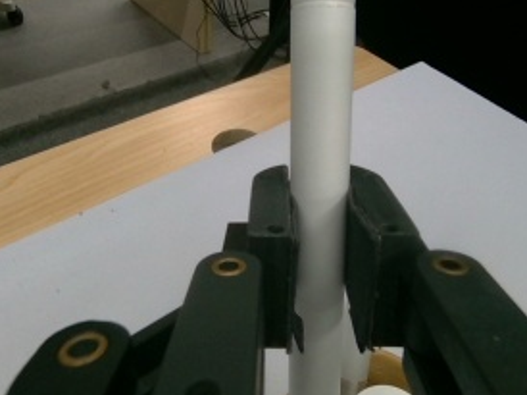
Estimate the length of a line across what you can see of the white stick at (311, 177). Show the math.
True size ≈ 1.2 cm
Edges: (291, 177), (347, 177)
Size in the image = 347 - 291 = 56 px
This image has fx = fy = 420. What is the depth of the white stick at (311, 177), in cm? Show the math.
Depth = focal length * true size / size in the image = 420 * 1.2 / 56 = 9.0 cm
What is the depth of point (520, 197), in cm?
34.4
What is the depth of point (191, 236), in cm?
28.0
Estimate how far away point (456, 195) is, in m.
0.337
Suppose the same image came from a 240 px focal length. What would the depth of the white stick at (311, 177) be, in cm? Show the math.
Depth = focal length * true size / size in the image = 240 * 1.2 / 56 = 5.1 cm
